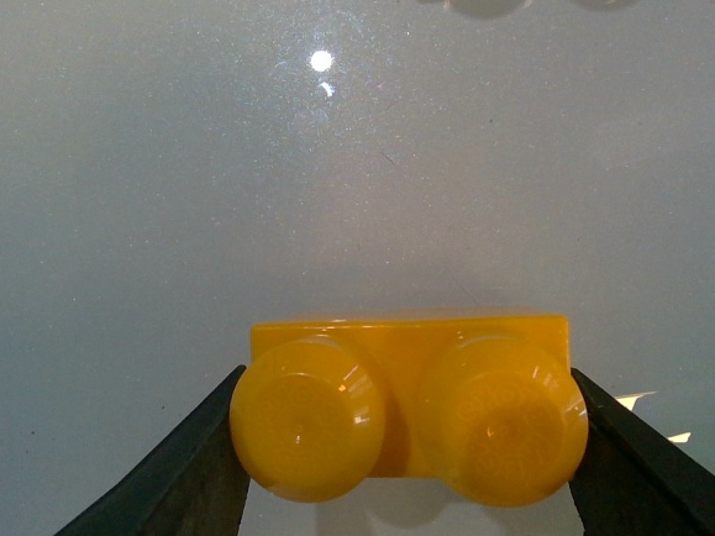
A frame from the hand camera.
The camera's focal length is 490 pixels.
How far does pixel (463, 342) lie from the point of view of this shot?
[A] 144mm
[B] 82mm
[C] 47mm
[B] 82mm

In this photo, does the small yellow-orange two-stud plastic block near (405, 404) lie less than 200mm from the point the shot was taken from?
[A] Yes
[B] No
[A] Yes

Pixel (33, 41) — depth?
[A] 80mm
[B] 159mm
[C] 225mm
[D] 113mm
[B] 159mm

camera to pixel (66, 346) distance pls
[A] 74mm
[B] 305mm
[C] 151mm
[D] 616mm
[C] 151mm

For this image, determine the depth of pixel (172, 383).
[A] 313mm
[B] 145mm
[B] 145mm

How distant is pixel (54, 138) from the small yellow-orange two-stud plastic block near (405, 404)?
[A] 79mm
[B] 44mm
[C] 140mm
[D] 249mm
[C] 140mm

